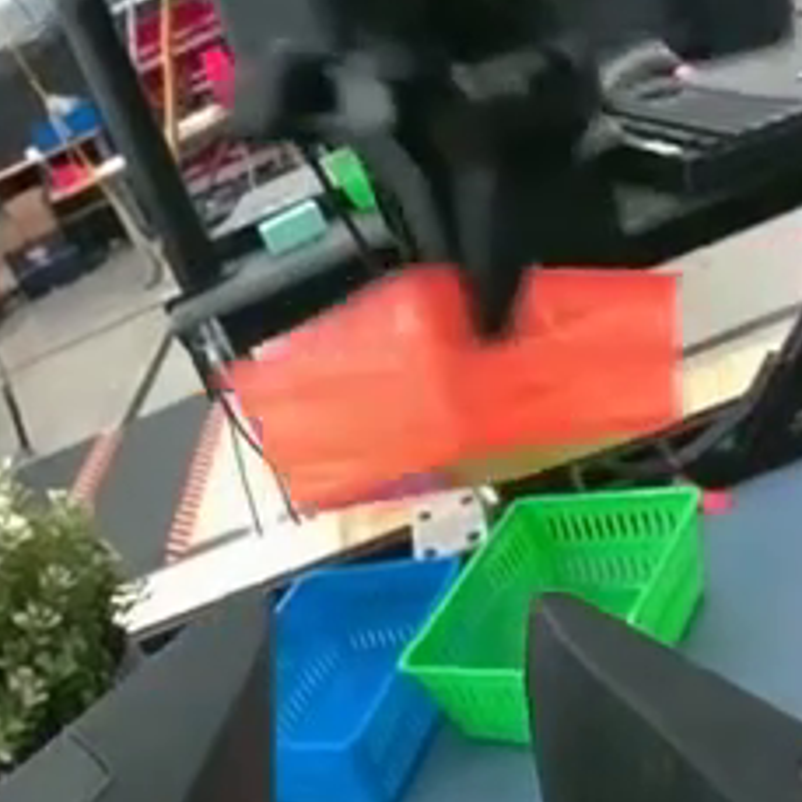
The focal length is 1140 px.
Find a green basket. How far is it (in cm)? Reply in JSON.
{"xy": [607, 548], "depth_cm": 62.4}
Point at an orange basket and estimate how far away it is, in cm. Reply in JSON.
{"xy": [379, 397], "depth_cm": 37.3}
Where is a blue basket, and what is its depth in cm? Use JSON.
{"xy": [355, 635], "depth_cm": 68.6}
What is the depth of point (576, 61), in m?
0.321
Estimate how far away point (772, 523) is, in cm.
61.9
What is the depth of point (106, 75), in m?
1.019
